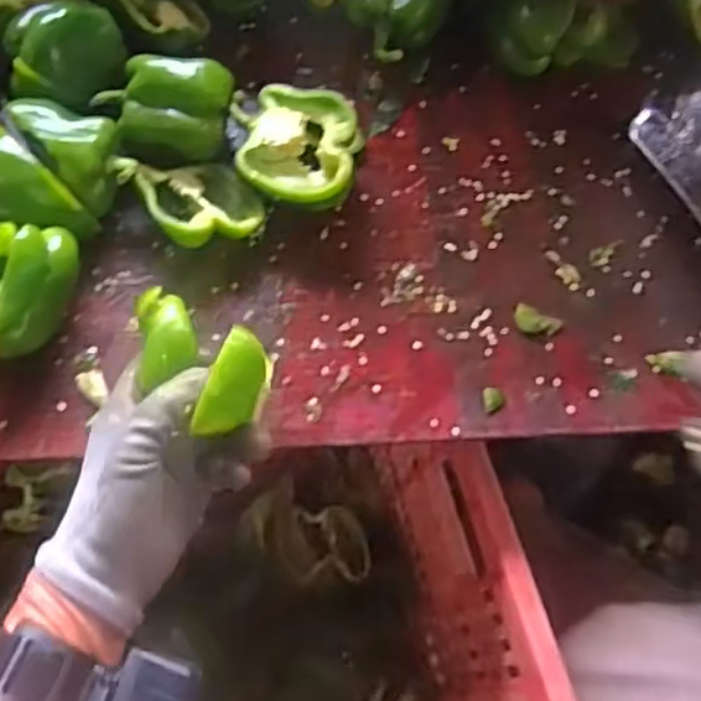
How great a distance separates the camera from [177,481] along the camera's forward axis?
427mm

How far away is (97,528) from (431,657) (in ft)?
1.605

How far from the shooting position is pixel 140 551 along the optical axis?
390 mm

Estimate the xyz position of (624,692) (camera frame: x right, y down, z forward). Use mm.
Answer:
(164, 206, 560)

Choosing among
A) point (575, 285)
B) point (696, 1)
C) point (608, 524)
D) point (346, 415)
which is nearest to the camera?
point (346, 415)

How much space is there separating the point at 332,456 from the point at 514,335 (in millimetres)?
301

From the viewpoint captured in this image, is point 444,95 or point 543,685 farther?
point 444,95

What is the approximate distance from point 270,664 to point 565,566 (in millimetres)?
249

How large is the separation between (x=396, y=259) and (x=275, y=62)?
0.211 m

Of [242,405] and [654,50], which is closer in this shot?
[242,405]

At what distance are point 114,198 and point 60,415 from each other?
6.36 inches

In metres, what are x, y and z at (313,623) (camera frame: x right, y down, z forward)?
(-0.036, 0.224, 0.714)

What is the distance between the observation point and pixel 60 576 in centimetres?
36.2

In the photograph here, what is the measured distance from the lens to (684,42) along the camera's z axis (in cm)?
69.9

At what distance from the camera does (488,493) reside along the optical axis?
1.968 ft

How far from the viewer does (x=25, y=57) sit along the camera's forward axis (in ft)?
1.678

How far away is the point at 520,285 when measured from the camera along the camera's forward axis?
59.7cm

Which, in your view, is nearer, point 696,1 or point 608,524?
point 696,1

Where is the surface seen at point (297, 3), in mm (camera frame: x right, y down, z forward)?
(-47, -310, 675)

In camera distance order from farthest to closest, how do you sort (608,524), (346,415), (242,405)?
(608,524)
(346,415)
(242,405)

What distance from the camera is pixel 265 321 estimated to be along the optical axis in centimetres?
54.5

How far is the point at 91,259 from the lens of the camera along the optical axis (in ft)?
1.751

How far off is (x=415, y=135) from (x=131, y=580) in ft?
1.340
